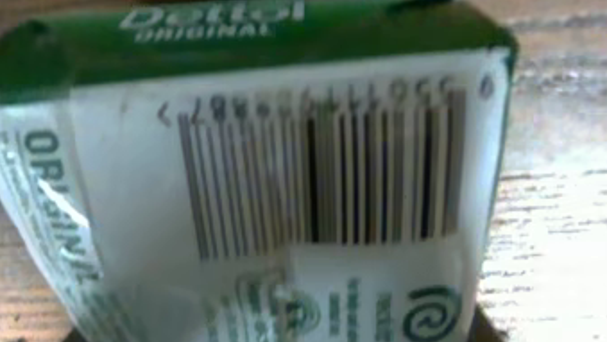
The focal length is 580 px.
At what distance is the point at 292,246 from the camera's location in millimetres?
61

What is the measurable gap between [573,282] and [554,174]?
0.020 m

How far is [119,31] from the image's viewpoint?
2.34 inches

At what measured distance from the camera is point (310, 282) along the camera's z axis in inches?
2.51

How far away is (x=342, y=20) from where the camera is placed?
0.058 meters

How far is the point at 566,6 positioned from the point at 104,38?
6.1 cm

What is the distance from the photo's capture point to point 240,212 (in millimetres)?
59

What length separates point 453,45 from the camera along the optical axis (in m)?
0.052

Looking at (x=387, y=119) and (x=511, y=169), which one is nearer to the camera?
(x=387, y=119)

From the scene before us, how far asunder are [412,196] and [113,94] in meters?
0.030

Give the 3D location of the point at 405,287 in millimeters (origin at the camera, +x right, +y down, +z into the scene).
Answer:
(11, 12, 64)

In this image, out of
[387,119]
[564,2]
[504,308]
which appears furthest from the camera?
[504,308]

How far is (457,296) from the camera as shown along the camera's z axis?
0.214 ft

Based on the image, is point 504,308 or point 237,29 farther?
point 504,308

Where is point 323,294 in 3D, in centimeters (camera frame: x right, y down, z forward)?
(0.2, 1.3, 6.5)

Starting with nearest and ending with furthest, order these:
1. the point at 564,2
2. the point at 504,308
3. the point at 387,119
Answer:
the point at 387,119 < the point at 564,2 < the point at 504,308

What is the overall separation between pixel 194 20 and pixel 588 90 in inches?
2.25

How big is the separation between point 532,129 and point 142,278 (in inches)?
2.32

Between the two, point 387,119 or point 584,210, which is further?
point 584,210

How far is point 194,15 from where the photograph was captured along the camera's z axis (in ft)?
0.201

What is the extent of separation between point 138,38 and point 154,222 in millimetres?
19

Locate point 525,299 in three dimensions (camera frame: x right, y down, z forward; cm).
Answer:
(3.6, 2.1, 10.1)

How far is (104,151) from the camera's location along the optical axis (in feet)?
0.183
